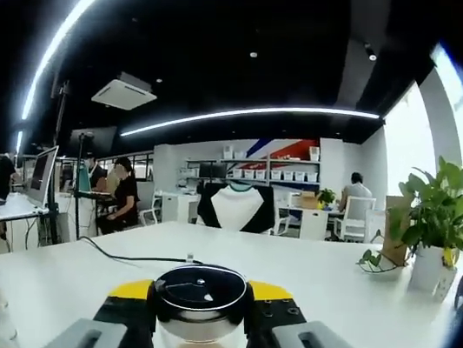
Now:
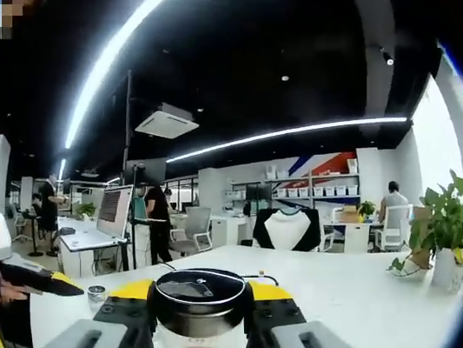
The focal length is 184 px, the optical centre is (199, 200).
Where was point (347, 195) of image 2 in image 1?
[306, 181]
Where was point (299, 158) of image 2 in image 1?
[258, 141]
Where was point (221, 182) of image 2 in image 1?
[176, 159]
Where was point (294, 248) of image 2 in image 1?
[243, 228]
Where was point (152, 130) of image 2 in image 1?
[108, 100]
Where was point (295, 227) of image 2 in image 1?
[246, 205]
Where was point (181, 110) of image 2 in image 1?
[139, 81]
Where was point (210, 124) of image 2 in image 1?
[169, 98]
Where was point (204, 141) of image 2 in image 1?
[161, 115]
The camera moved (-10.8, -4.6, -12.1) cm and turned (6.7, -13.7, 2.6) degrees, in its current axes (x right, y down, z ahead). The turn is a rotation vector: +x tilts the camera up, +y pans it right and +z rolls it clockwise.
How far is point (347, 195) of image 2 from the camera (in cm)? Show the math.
Match in image 1: (306, 181)
Lens distortion: too large to triangulate
Depth ≈ 342.7 cm
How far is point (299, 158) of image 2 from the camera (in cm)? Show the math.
Match in image 1: (258, 141)
Lens distortion: too large to triangulate
Depth ≈ 472.5 cm
